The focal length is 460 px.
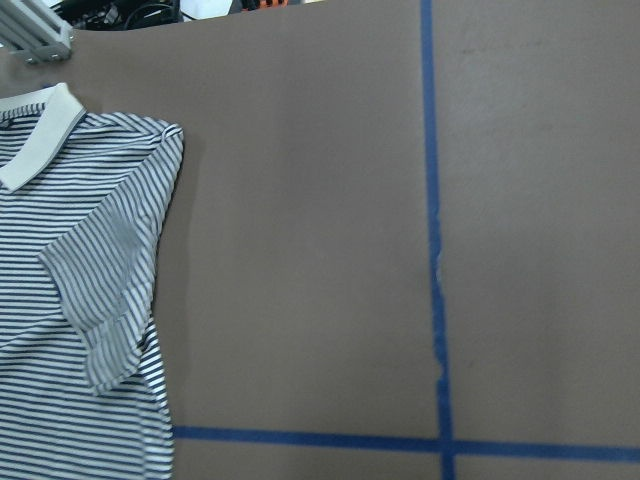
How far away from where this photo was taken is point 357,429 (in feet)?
1.128

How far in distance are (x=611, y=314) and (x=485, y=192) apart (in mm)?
125

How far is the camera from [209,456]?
0.362m

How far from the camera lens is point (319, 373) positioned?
361 millimetres

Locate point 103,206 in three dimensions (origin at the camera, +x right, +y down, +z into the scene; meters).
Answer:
(-0.211, -0.031, 0.447)

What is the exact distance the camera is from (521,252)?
351 mm

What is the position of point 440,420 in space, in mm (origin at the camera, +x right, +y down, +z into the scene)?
(86, 131, 333)

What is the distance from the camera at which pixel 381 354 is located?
0.354m

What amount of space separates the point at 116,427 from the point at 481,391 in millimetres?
292

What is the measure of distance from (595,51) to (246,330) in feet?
1.210

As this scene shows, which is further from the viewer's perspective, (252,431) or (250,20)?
(250,20)

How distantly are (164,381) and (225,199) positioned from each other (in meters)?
0.164

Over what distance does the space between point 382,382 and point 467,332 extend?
0.074 metres

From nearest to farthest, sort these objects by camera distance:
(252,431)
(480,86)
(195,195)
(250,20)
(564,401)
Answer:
(564,401)
(252,431)
(480,86)
(195,195)
(250,20)

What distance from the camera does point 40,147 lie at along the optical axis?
46.8cm

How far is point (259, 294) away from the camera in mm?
388

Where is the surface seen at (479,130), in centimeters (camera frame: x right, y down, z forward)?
(13.1, -9.0, 38.3)

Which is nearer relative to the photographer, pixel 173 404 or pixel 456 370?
pixel 456 370

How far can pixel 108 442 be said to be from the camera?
37.9 cm

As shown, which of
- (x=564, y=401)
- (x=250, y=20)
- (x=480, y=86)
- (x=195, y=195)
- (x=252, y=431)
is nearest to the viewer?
(x=564, y=401)

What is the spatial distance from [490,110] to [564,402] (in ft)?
0.760

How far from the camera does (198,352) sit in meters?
0.387

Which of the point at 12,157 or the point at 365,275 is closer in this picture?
the point at 365,275
